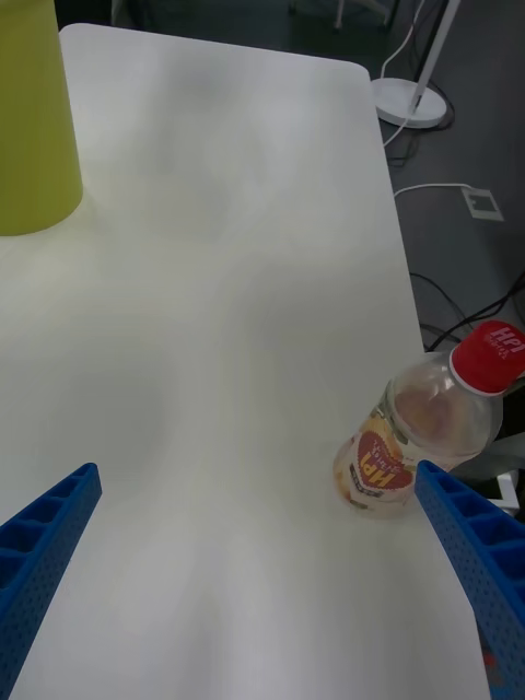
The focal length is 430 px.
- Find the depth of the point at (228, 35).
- ~2717 mm
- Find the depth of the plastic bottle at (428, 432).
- ~244 mm
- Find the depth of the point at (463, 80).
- ~2628 mm
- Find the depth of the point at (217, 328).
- ~461 mm
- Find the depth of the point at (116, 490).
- ~356 mm
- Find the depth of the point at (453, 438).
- ~241 mm
